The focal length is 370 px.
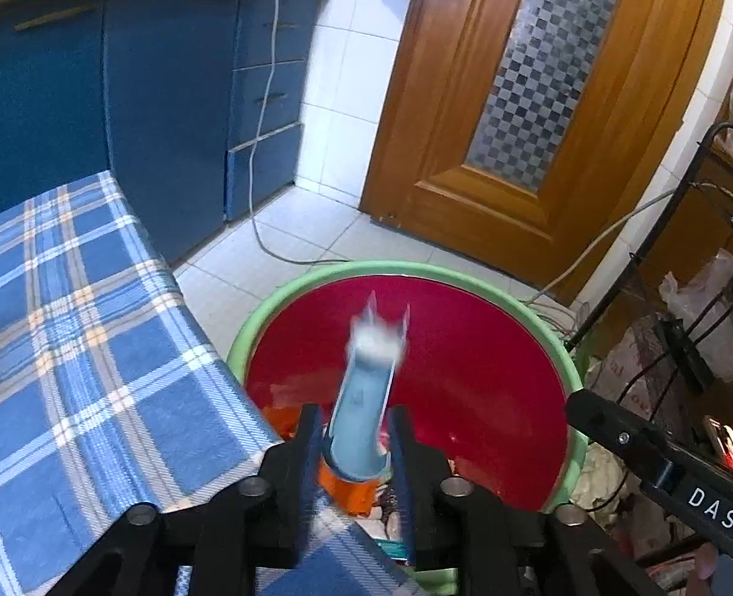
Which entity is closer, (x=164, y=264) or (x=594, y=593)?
(x=594, y=593)

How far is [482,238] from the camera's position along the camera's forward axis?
1216 millimetres

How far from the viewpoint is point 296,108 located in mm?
1159

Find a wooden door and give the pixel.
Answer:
(537, 86)

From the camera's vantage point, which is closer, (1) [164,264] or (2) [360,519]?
(1) [164,264]

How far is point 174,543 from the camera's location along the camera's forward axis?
0.06 m

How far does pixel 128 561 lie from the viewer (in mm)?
46

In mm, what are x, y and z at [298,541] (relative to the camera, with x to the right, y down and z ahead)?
(-14, 50, 65)

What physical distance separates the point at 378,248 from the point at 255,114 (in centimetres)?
58.6

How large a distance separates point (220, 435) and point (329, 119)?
125.9 centimetres

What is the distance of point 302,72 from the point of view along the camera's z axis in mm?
1076

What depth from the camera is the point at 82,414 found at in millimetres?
141

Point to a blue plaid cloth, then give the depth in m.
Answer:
(40,339), 0.161 m

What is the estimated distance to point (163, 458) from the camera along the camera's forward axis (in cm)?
14.0

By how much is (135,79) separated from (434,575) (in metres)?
0.84

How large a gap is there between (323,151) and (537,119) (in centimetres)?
75.1

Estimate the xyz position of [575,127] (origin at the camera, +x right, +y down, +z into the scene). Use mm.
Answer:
(613, -507, 892)

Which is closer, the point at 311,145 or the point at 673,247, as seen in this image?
the point at 673,247

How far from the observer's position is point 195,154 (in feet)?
2.71
